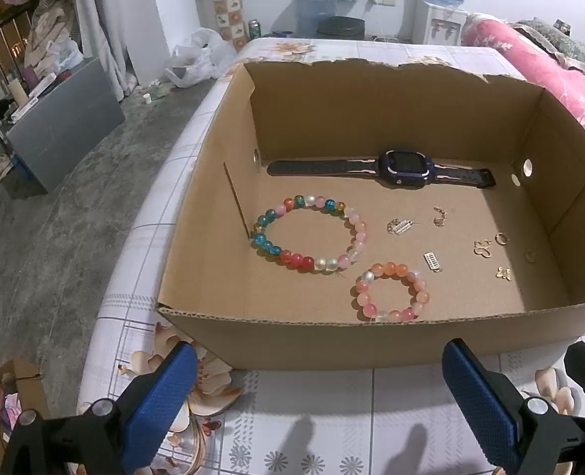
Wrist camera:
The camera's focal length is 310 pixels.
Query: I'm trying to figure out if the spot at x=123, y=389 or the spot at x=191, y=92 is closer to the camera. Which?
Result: The spot at x=123, y=389
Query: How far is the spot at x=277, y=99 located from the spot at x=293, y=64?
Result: ~4cm
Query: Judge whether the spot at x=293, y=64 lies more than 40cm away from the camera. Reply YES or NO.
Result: NO
